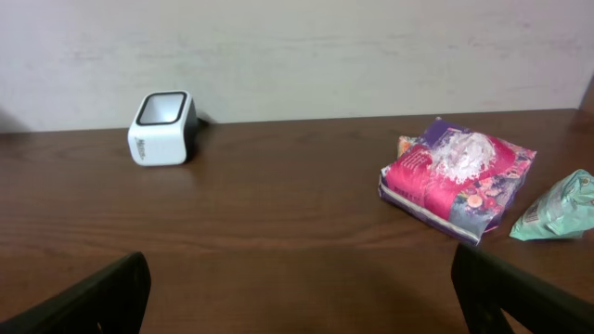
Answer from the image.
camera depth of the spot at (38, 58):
55.2 cm.
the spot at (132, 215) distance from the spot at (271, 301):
22.6 cm.
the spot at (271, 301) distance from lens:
27.0 cm.
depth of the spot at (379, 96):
58.4 cm.
